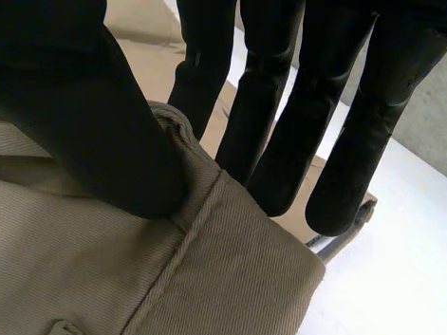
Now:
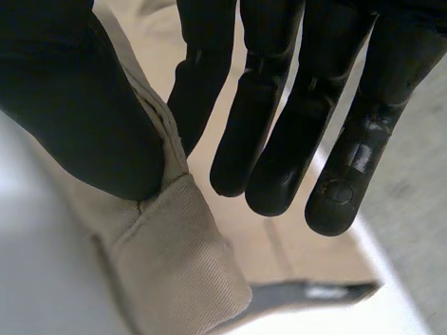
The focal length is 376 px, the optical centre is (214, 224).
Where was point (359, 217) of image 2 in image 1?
hidden
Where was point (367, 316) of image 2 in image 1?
[390, 179]
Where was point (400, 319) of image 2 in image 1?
[421, 176]
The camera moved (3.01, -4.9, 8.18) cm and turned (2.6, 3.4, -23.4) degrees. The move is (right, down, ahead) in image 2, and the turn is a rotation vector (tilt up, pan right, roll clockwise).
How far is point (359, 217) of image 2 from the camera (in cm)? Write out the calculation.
Match in image 1: hidden, so can't triangulate
Estimated depth ≈ 59.2 cm
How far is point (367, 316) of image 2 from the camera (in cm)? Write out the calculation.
Match in image 1: (390, 179)
Lens distortion: small
With the camera's turn undone = (390, 179) rotated by (-2.6, -3.4, 23.4) degrees = (364, 264)
Disparity in y = 264 - 316 = -52 px
Pixels from centre = 264 - 224 = 40 px
Depth = (focal length · move down - pixels from centre · move ahead) / disparity = (376 · (-4.9) - 40 · 8.18) / (-52) = (-1842.4 - 327.2) / (-52) = -2169.6 / (-52) = 41.7 cm
